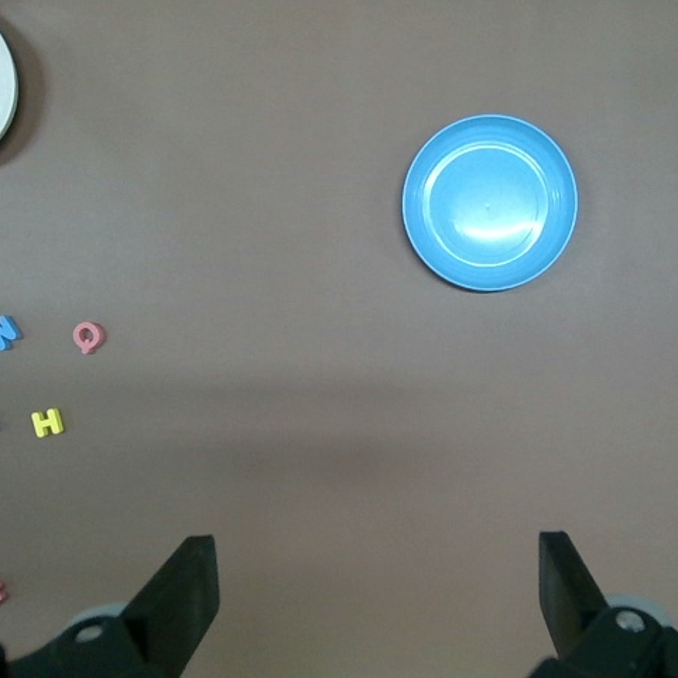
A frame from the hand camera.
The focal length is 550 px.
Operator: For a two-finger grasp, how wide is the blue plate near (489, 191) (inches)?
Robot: Maybe 7.7 inches.
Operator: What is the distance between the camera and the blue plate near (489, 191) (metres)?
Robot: Roughly 0.633 metres.
